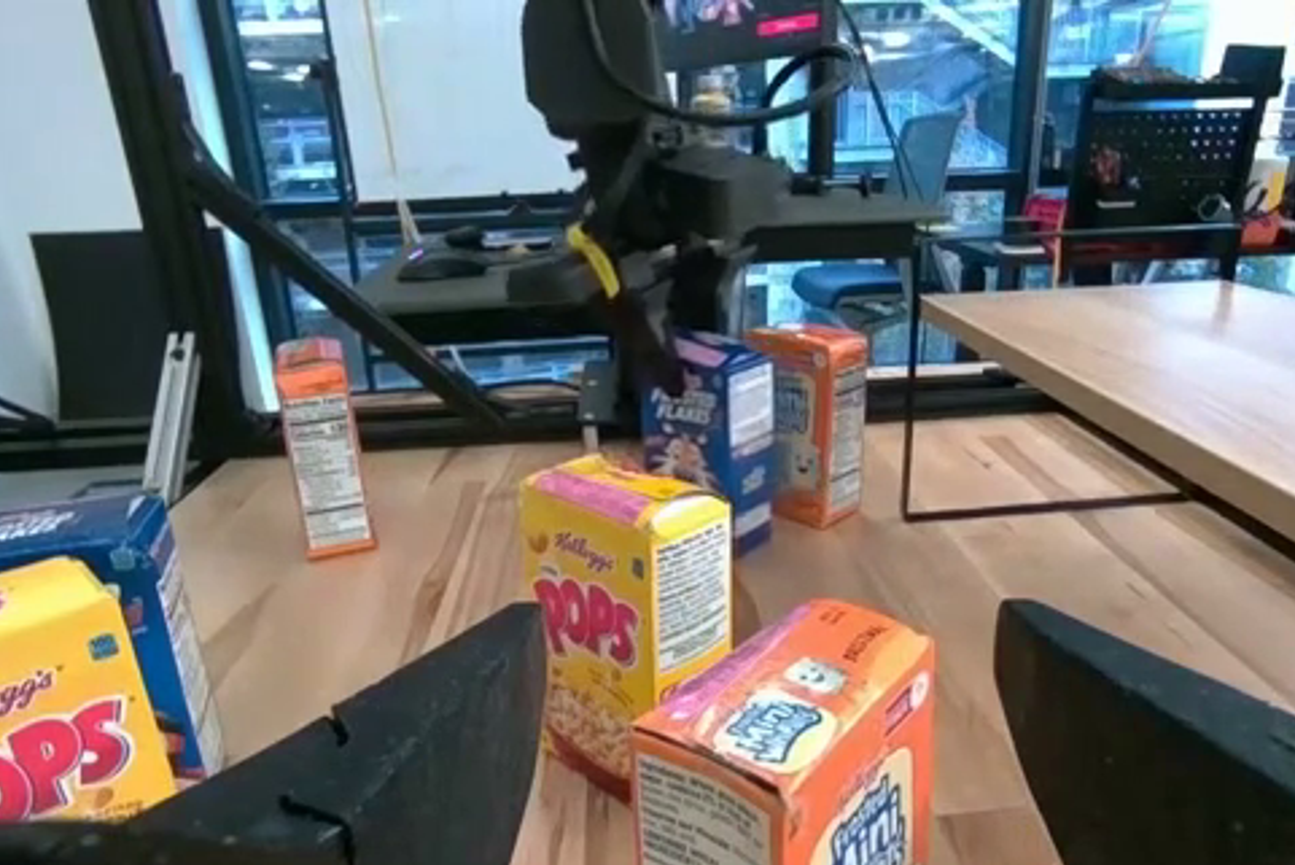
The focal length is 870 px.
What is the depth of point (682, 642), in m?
0.31
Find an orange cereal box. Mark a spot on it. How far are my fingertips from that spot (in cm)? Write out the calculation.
Where the fingertips would meet: pixel (782, 635), depth ≈ 10.9 cm
Orange cereal box: pixel (817, 354), depth ≈ 53.6 cm
Ahead = object depth - fingertip depth = 53.6 - 10.9 = 42.7 cm
Right of the fingertips ≈ 6.3 cm
Down from the fingertips ≈ -10.0 cm
Distance = sqrt(ahead^2 + right^2 + down^2) = sqrt(42.7^2 + 6.3^2 + (-10.0)^2) = 44.3 cm
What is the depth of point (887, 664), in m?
0.21
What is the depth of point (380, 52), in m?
3.23
